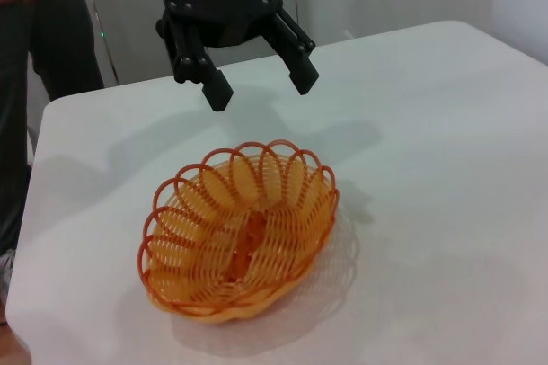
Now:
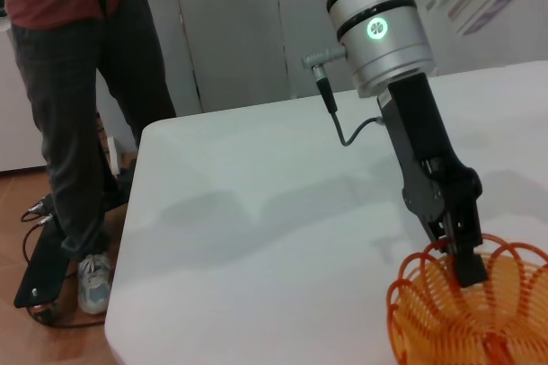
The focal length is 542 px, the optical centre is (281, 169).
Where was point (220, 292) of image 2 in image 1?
[128, 265]
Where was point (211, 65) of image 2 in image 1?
[128, 43]
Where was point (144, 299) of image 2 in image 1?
[46, 280]
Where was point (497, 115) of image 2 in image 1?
[405, 73]
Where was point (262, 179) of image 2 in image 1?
[173, 149]
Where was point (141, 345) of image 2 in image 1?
[43, 326]
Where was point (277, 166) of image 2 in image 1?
[188, 135]
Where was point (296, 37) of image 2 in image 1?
hidden
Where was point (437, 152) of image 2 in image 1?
moved
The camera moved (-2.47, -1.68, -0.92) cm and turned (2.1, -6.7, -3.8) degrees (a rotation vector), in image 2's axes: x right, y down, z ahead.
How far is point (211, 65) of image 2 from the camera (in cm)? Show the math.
In image 1: (128, 43)
Lens distortion: small
Corrected for the turn = (128, 43) rotated by (-2.1, 6.7, 3.8) degrees = (203, 59)
Shift in x = 203 - 211 = -8 px, too small to triangulate
Depth ~ 203.1 cm
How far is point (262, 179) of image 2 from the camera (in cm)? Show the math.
In image 1: (173, 149)
Lens distortion: small
Corrected for the turn = (173, 149) rotated by (-2.1, 6.7, 3.8) degrees = (239, 164)
Shift in x = 239 - 262 = -23 px
Pixels from centre = 239 - 281 = -42 px
Depth = (focal length * move right - pixels from centre * move ahead) / shift = (542 * (-2.47) - (-42) * (-0.92)) / (-23) = (-1338.74 - 38.64) / (-23) = -1377.38 / (-23) = 59.9 cm
